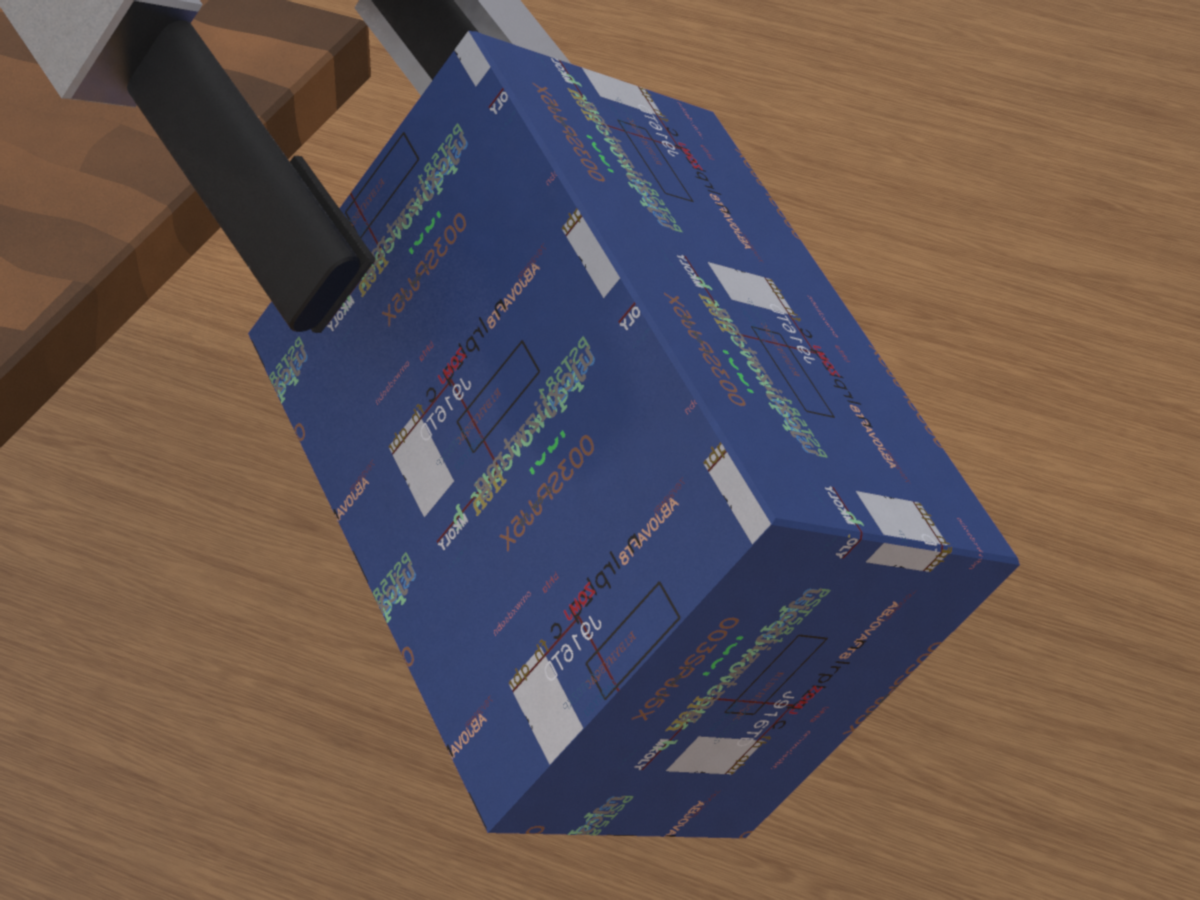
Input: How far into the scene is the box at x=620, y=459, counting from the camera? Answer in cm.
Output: It's 38.8 centimeters away.
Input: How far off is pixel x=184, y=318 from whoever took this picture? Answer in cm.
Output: I'd estimate 182.6 centimeters.
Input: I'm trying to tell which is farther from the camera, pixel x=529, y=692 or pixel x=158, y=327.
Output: Pixel x=158, y=327, it's more distant.
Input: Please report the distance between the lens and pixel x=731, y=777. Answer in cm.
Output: Approximately 42.2 centimeters.
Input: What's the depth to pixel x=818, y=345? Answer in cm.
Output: 42.2 centimeters from the camera.
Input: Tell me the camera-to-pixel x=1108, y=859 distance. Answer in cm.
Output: Depth: 144.0 centimeters.
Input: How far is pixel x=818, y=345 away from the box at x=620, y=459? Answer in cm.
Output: approx 5.3 centimeters
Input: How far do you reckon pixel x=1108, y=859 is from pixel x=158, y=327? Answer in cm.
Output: That's roughly 81.7 centimeters.
